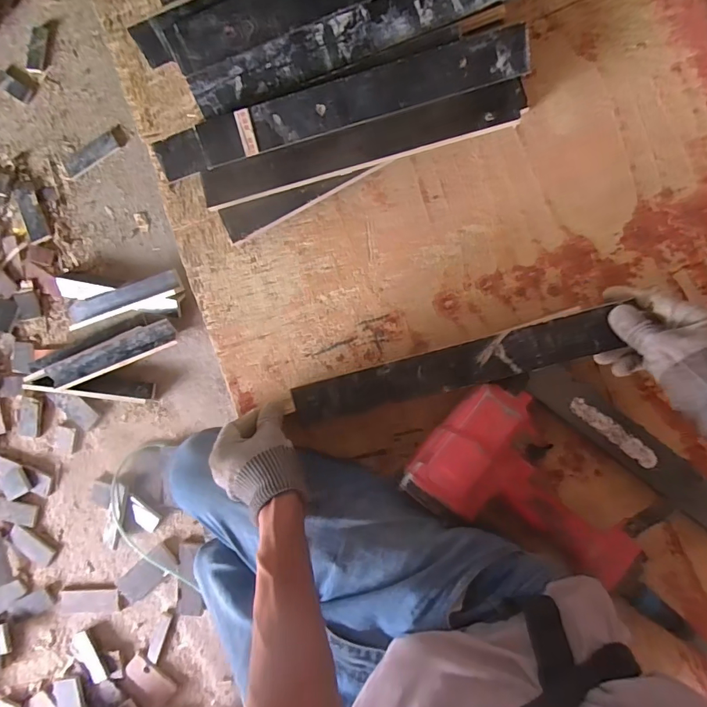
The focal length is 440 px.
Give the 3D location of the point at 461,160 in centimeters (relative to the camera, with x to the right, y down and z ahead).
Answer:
(13.0, -23.2, 53.3)

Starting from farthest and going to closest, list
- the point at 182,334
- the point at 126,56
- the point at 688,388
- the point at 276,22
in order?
the point at 182,334 → the point at 126,56 → the point at 276,22 → the point at 688,388

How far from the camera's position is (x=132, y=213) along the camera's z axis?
1.343 metres

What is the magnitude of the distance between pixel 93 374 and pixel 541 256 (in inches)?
50.14

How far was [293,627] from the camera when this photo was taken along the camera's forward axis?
0.367 metres

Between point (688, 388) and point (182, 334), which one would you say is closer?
point (688, 388)

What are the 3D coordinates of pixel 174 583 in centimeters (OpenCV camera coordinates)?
(-53.2, 68.5, 132.0)

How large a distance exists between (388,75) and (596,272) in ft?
1.061

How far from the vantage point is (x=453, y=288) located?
0.539 m

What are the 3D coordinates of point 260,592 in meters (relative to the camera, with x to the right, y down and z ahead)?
(-0.080, 0.206, 0.382)

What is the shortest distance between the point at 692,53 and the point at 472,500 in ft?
1.823

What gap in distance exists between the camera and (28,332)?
4.582 ft

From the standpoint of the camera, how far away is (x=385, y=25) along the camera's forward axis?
0.490 m

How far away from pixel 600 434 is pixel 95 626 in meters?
1.552

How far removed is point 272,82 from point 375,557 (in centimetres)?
54.1

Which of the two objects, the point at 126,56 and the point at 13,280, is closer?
the point at 126,56

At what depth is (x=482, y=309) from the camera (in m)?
0.536

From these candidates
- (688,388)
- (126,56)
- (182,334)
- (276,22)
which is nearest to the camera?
(688,388)

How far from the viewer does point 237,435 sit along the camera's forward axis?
49.9 cm

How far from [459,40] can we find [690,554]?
24.83 inches

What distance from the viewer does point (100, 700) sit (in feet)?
4.335

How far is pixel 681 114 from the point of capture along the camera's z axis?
1.638 ft

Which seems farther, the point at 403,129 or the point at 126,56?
the point at 126,56
